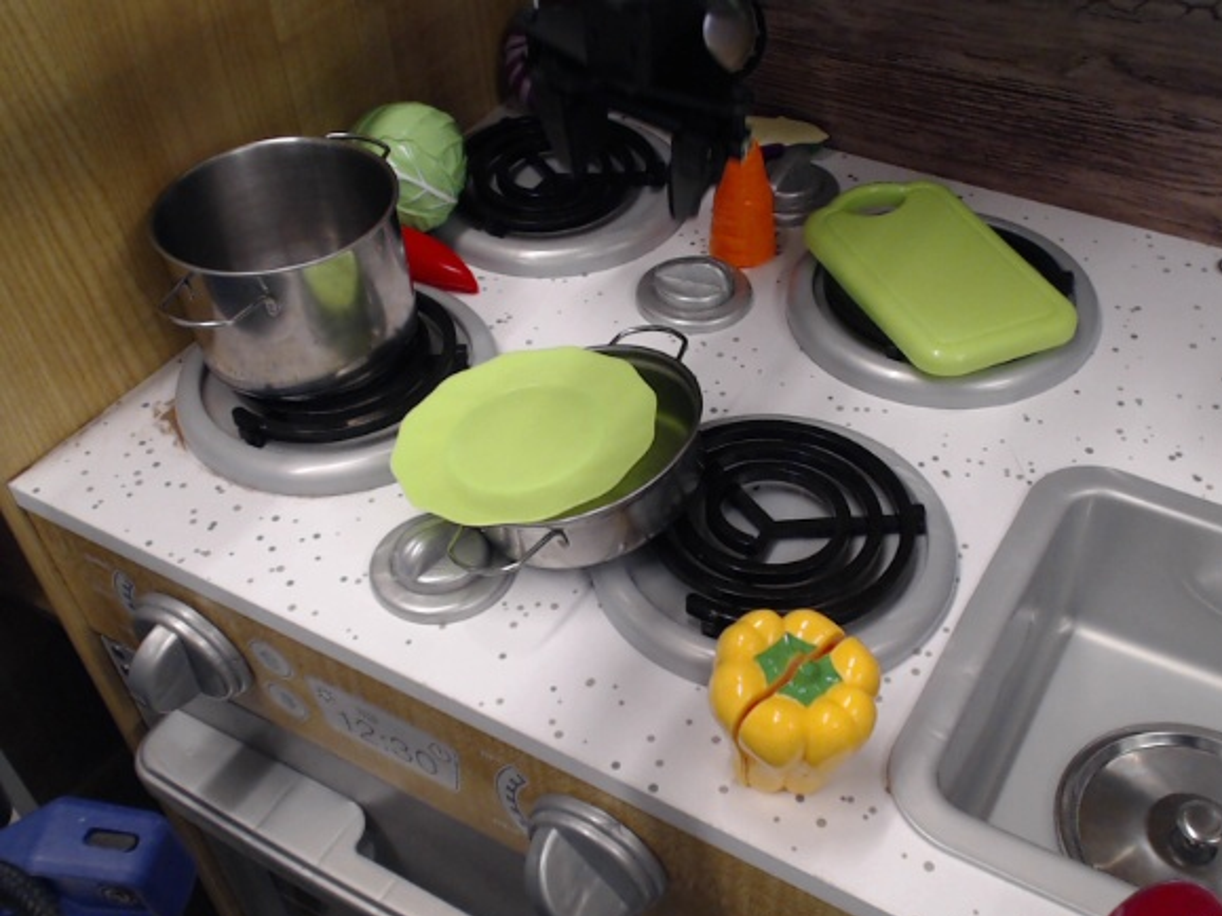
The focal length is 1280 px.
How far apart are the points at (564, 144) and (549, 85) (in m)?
0.032
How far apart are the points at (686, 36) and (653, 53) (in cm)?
2.9
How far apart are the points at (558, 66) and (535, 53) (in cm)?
1.5
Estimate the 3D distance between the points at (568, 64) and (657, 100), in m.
0.040
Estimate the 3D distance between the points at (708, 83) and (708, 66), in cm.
0.8
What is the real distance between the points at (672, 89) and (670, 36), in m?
0.019
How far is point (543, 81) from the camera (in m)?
0.503
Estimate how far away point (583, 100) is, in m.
0.528
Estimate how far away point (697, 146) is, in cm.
48.7
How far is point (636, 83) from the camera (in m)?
0.480
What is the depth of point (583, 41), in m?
0.490
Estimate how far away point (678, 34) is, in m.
0.480
